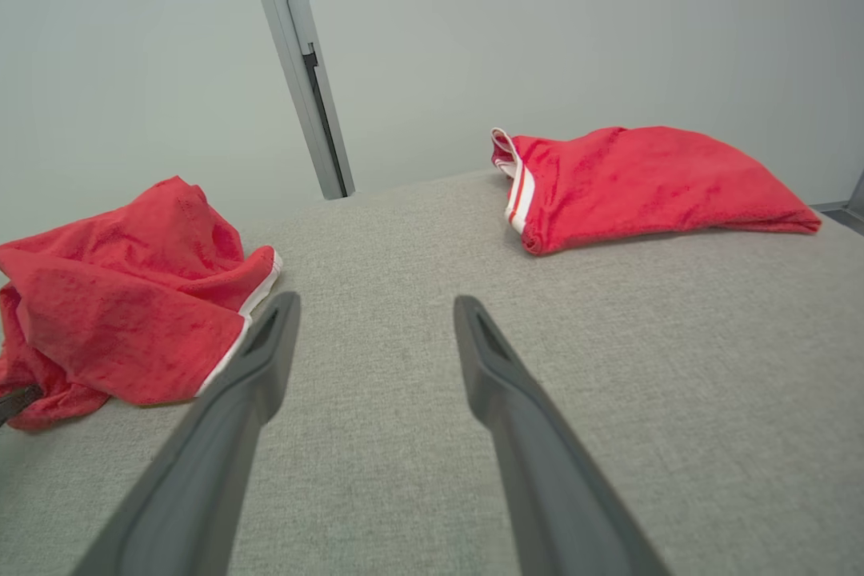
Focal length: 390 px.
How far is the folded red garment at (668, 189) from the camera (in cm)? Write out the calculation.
True span ≈ 20.4 cm
Opposite edges: (508, 192), (788, 188)
Span in pixels = sqrt((788 - 508)^2 + (192 - 188)^2) = 280 px
Distance from the camera = focal length * true span / span in pixels = 390 * 20.4 / 280 = 28.4 cm
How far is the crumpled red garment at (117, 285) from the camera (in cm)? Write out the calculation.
True span ≈ 11.9 cm
Opposite edges: (90, 217), (163, 402)
Span in pixels = sqrt((163 - 90)^2 + (402 - 217)^2) = 199 px
Distance from the camera = focal length * true span / span in pixels = 390 * 11.9 / 199 = 23.3 cm
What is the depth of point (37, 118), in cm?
65.8
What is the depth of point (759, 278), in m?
0.232
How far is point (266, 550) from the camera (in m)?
0.169
